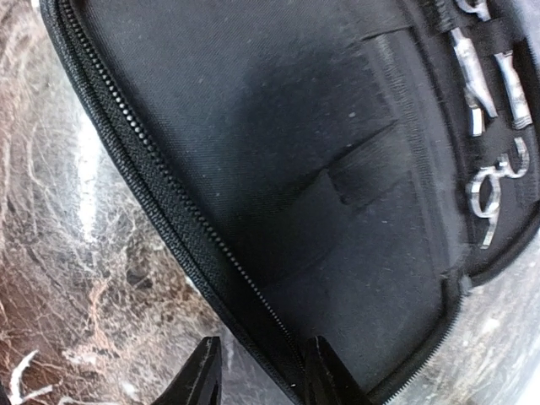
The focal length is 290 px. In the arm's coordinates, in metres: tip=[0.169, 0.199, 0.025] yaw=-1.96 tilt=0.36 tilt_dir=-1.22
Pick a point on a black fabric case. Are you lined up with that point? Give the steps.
Black fabric case: at (288, 138)
Going straight down, the gripper lands at: (260, 344)
Error right in the picture: about 0.012 m
Error up in the picture: about 0.072 m
Picture right, in the arm's axes = (cos(yaw), sin(yaw)) = (cos(-1.96), sin(-1.96)) = (-0.379, -0.925)
Picture up, in the arm's axes = (-sin(yaw), cos(yaw)) = (0.925, -0.379)
Move = error right * picture right + error up * picture up = 0.012 * (-0.379, -0.925) + 0.072 * (0.925, -0.379) = (0.062, -0.038) m
New position = tip + move = (0.169, 0.199) + (0.062, -0.038) = (0.231, 0.161) m
Length of the move = sqrt(0.062^2 + (-0.038)^2) = 0.073 m
Lined up (within 0.02 m)? 0.073 >= 0.02, so no
